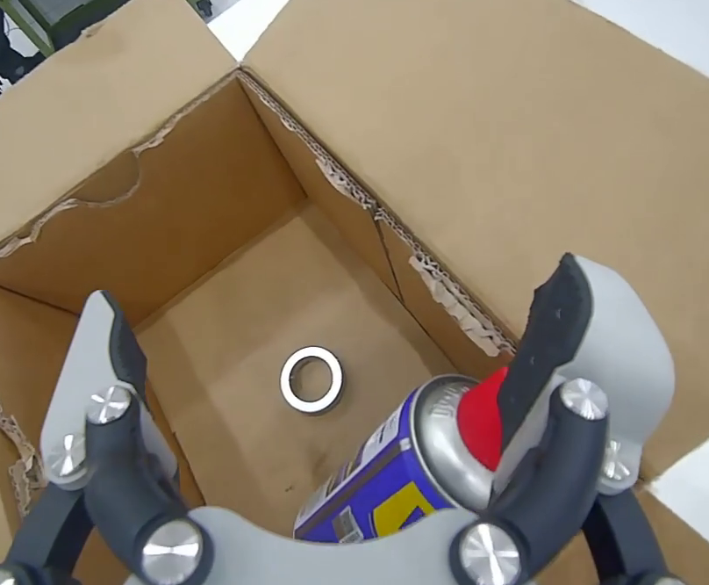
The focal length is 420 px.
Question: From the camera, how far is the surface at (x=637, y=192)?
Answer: 15.3 cm

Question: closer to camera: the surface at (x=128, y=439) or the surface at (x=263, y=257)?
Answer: The surface at (x=128, y=439)

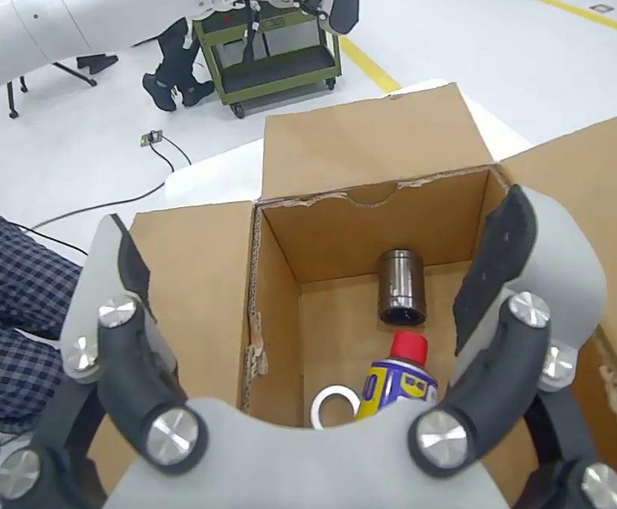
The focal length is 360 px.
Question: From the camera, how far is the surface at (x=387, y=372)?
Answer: 33.2 cm

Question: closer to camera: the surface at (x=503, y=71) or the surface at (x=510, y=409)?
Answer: The surface at (x=510, y=409)

